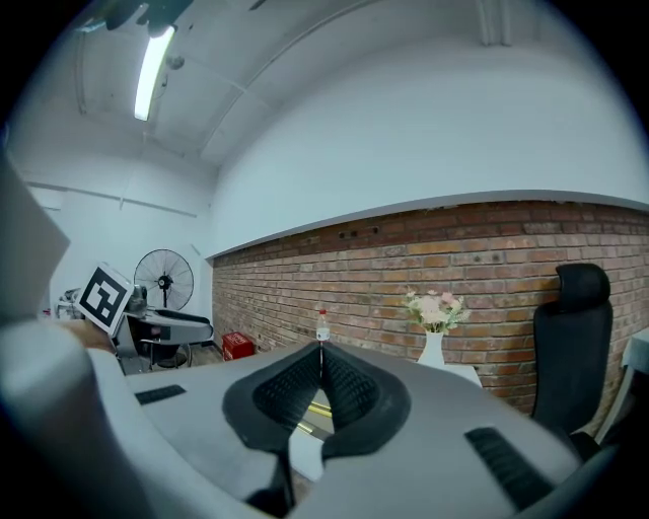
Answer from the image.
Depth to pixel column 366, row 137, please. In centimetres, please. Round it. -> Pixel column 366, row 137 sits about 63cm away.
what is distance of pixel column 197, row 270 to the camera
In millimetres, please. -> Roughly 1947mm from the viewpoint.
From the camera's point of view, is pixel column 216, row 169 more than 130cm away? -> yes
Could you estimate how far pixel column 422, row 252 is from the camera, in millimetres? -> Roughly 596mm from the viewpoint.
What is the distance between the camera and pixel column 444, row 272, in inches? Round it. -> About 21in from the camera.
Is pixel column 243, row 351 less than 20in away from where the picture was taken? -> no
